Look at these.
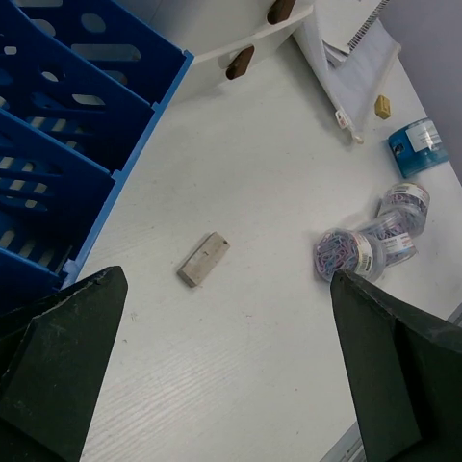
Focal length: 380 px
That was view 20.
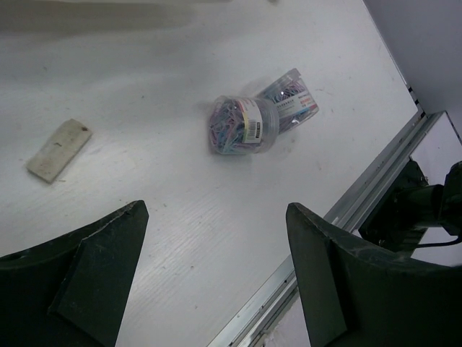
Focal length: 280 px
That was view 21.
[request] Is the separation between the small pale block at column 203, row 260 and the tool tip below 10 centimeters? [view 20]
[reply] Nope.
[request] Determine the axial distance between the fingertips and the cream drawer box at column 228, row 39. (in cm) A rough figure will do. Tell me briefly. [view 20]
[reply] Something like 25 centimeters.
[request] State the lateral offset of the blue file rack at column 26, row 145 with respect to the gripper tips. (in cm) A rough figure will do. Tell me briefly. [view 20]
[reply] 10 centimeters to the left or so.
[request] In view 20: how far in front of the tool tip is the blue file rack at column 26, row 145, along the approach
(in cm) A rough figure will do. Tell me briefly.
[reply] 7 centimeters or so.
